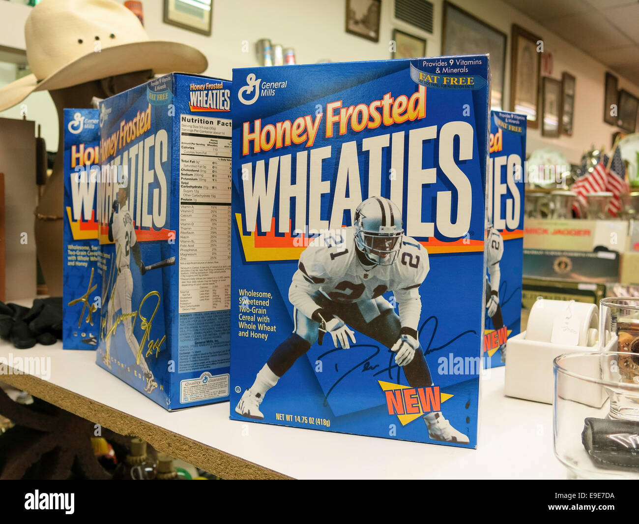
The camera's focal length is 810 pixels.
(1) How long is the blue cereal box @ (362,247) from one end to the other? A rough figure will do.
Solution: Roughly 12 inches.
(2) will need to grip the blue cereal box @ (362,247), how wide is it
A rough figure will do.
Solution: Roughly 8 inches.
